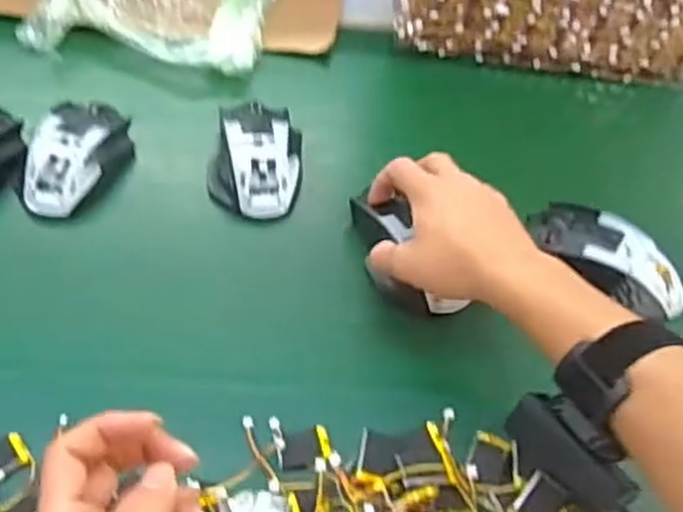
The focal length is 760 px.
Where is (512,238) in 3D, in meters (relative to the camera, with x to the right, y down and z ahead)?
(0.103, -0.012, 0.498)

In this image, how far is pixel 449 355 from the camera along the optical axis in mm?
574

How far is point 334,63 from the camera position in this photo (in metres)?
0.731

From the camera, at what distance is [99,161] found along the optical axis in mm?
573

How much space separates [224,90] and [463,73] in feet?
0.775

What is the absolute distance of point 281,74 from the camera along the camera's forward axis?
2.328 ft

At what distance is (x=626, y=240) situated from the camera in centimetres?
59.2

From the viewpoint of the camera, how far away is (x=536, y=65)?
757mm

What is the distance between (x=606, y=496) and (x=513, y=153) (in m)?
0.416

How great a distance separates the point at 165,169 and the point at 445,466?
1.075 ft

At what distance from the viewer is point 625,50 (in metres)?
0.747

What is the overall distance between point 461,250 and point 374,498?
6.05 inches

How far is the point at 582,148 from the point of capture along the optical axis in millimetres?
776

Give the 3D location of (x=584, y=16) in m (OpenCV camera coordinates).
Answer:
(0.212, -0.218, 0.717)

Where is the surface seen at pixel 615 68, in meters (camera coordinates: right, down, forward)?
(0.254, -0.181, 0.767)

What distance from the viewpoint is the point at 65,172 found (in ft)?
1.842
